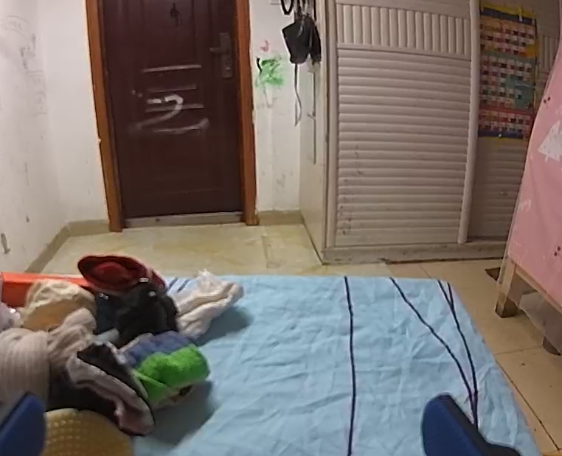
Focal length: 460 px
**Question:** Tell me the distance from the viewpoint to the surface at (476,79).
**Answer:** 197.2 centimeters

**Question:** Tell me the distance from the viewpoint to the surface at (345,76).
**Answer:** 192.2 centimeters

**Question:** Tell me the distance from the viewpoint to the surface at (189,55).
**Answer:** 244.3 centimeters

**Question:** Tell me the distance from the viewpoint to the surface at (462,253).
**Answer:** 226.5 centimeters

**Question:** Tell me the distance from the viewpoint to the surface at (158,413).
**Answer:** 25.9 centimeters

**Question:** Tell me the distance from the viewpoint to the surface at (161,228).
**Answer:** 270.7 centimeters

